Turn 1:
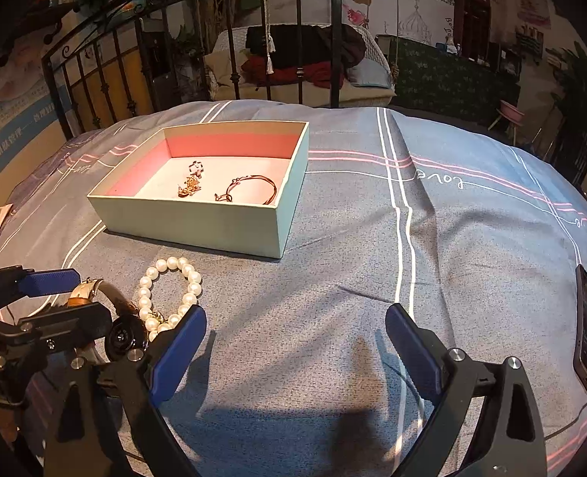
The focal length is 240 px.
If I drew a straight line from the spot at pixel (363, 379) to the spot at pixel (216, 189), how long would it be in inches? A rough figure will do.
8 inches

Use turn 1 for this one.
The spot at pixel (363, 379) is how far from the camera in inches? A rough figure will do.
4 inches

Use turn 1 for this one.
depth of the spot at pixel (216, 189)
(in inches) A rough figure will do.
9 inches

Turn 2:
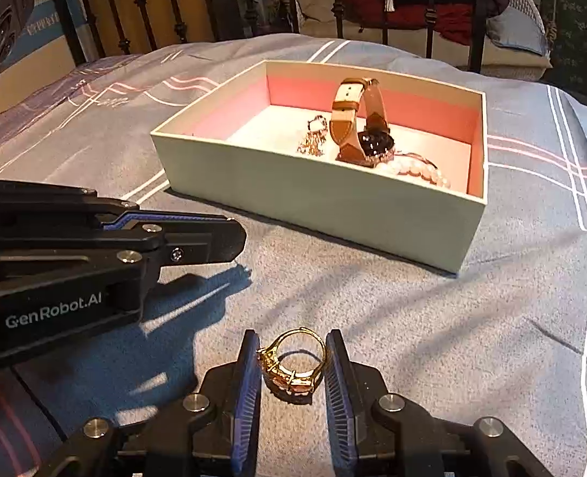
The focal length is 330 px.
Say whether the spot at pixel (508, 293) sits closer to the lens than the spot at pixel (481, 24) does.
Yep

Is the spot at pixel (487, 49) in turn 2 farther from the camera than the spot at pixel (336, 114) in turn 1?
Yep

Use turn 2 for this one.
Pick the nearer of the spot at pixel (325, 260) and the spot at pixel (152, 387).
The spot at pixel (152, 387)

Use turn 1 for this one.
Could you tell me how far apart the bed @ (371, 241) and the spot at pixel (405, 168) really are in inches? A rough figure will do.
6 inches

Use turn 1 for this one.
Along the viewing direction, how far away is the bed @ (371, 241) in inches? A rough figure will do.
7 inches

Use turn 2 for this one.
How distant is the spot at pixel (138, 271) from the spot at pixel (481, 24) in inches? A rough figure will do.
35 inches

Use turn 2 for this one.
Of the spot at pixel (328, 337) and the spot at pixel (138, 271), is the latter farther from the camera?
Nope

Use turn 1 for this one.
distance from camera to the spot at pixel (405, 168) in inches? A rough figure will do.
10 inches

